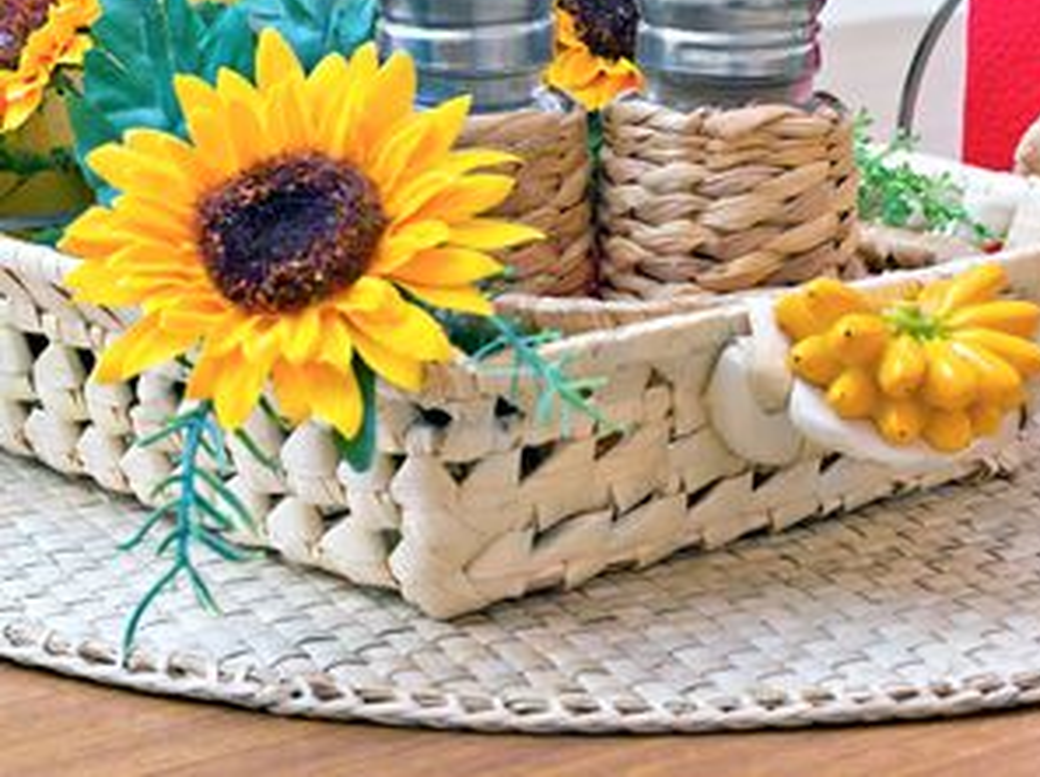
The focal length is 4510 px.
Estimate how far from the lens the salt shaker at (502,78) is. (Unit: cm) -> about 107.6 cm
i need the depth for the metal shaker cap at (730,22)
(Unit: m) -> about 1.081 m
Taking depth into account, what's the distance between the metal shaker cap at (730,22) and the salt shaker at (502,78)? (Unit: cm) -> about 5.6 cm
